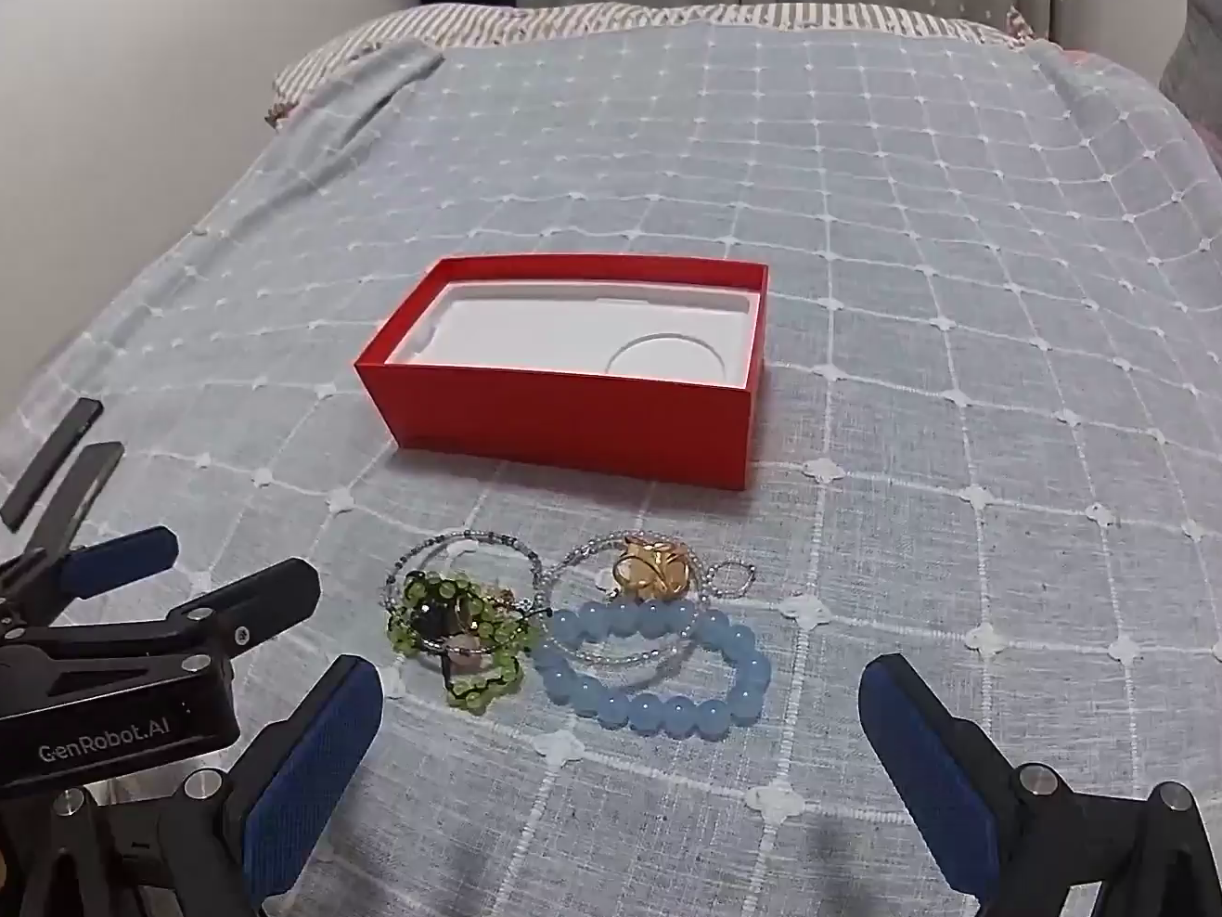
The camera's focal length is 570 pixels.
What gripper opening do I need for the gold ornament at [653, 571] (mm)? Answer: 34 mm
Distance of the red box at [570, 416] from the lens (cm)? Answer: 23.0 cm
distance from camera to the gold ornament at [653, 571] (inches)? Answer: 8.4 in
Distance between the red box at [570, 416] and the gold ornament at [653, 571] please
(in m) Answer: 0.071 m
